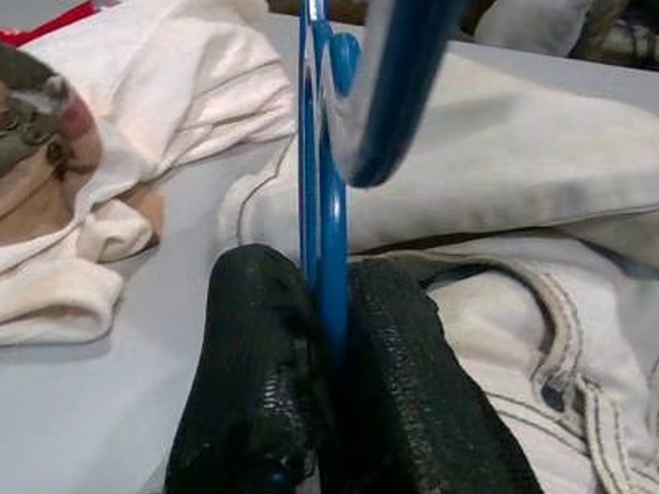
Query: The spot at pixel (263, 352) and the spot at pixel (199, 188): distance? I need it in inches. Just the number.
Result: 12.2
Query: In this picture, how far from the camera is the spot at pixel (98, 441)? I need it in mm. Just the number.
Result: 227
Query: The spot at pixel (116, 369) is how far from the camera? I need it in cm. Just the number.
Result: 25.4
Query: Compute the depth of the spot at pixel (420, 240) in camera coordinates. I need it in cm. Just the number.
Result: 26.5
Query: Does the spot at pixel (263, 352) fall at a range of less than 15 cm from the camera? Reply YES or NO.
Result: YES
